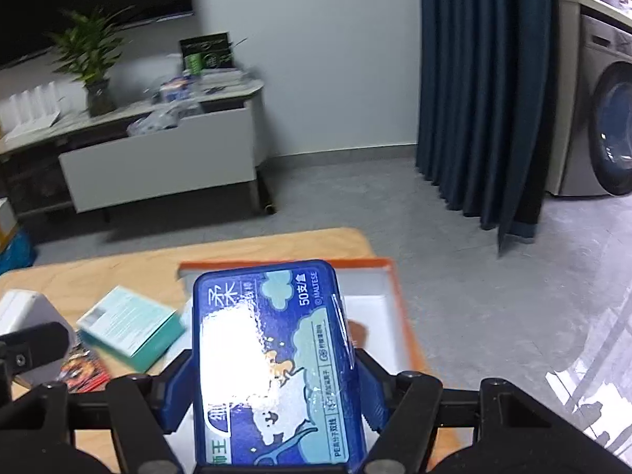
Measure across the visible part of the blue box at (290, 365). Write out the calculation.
Real size: about 5.2 cm
Edges: (196, 369), (354, 364)
Size in pixels = sqrt((354 - 196)^2 + (369 - 364)^2) = 158 px
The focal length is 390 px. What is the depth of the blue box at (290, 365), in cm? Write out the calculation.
Distance from the camera = focal length * real size / size in pixels = 390 * 5.2 / 158 = 12.8 cm
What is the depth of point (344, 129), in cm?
163.8
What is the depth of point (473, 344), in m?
0.838
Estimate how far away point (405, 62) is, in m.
1.461
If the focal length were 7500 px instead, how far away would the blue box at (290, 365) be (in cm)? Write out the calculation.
Distance from the camera = focal length * real size / size in pixels = 7500 * 5.2 / 158 = 246.8 cm
